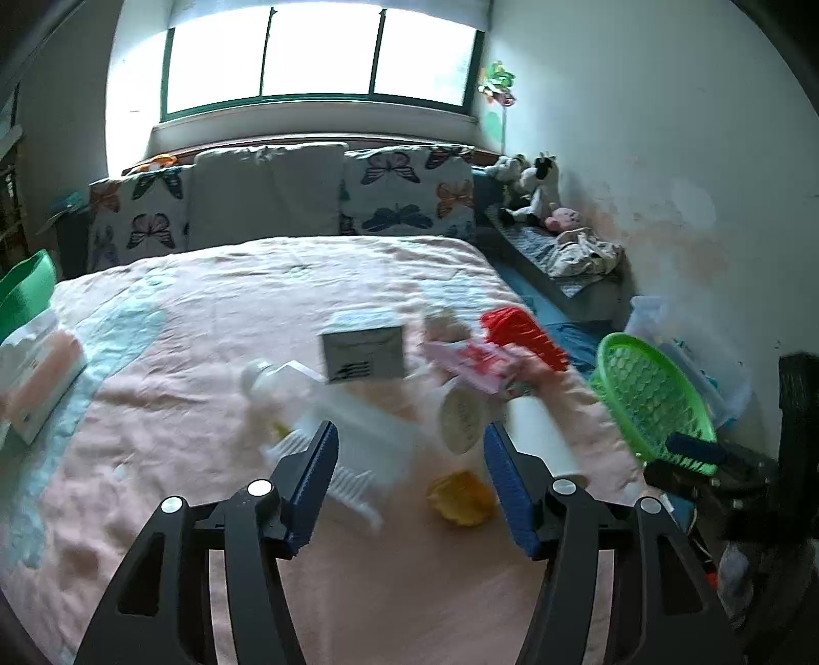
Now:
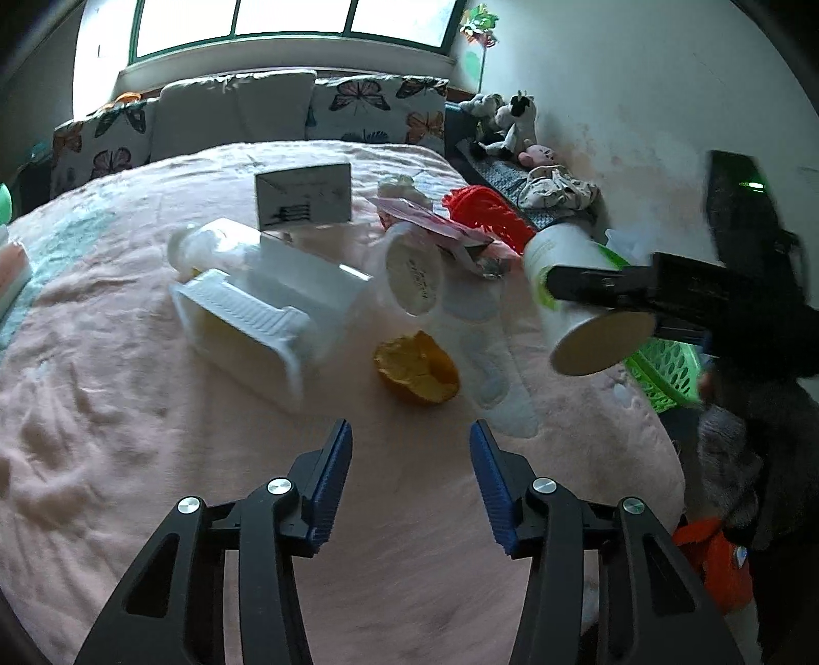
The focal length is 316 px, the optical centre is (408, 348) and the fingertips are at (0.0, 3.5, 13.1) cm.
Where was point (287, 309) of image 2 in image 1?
[366, 473]
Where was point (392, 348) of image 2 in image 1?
[443, 485]
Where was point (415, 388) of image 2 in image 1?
[461, 518]
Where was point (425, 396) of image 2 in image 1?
[468, 521]
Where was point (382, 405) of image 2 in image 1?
[434, 529]
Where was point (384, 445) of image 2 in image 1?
[436, 559]
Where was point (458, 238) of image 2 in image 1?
[498, 386]
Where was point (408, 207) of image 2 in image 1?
[455, 355]
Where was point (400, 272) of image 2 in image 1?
[450, 421]
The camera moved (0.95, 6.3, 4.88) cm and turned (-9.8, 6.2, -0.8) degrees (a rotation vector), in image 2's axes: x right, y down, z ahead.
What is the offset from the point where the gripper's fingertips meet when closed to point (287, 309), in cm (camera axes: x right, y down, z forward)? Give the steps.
In image 1: (366, 473)
Lens distortion: too large to triangulate
Depth ≈ 13.8 cm
Right of the camera ≈ -5.6 cm
Down from the camera ≈ -1.8 cm
Offset = (right, down, depth) − fingertips = (-5.6, -1.8, 13.8) − (0.0, 3.5, 13.1) = (-5.6, -5.3, 0.7) cm
Between the fingers? no
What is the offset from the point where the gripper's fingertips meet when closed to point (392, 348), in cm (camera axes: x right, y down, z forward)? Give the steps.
In image 1: (443, 485)
Lens distortion: too large to triangulate
Depth ≈ 17.7 cm
Right of the camera = (x − centre x) × depth ÷ focal length = (392 − 408) × 17.7 ÷ 316 = -0.9 cm
Down from the camera = (y − centre y) × depth ÷ focal length = (348 − 348) × 17.7 ÷ 316 = 0.0 cm
Offset = (right, down, depth) − fingertips = (-0.9, 0.0, 17.7) − (0.0, 3.5, 13.1) = (-0.9, -3.5, 4.6) cm
Between the fingers? no
